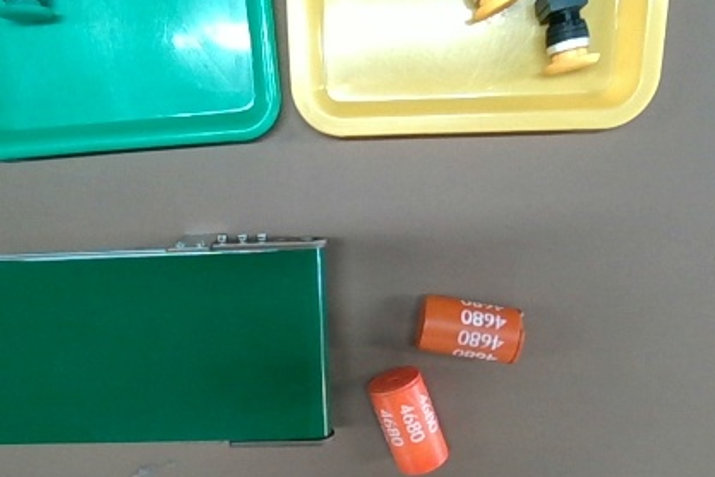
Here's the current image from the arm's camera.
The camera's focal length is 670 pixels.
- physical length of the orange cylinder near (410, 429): 87 millimeters
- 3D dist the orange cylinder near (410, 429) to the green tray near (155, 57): 349 millimeters
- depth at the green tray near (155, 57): 503 millimeters
